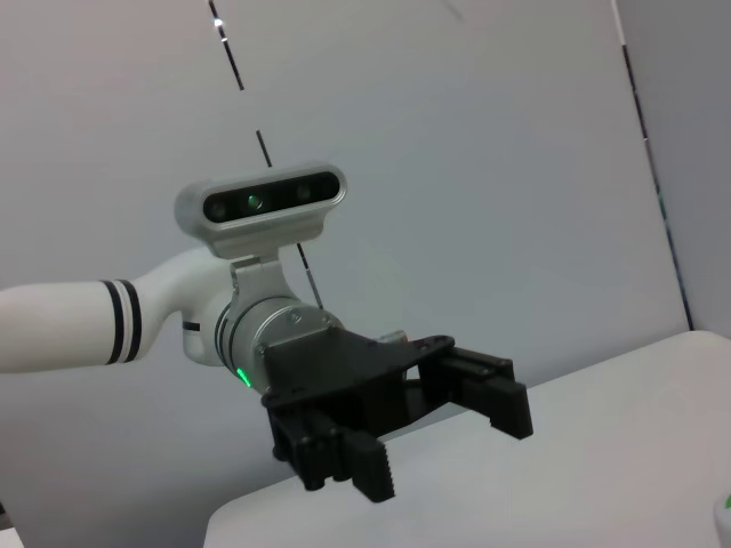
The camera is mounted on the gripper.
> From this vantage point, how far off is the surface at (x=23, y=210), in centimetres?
68.6 cm
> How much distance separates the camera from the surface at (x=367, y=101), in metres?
0.726 m
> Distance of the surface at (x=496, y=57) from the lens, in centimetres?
74.1 cm
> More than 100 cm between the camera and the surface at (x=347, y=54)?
No
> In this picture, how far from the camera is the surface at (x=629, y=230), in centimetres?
80.1 cm
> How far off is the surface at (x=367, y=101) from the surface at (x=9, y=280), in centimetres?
40.4 cm
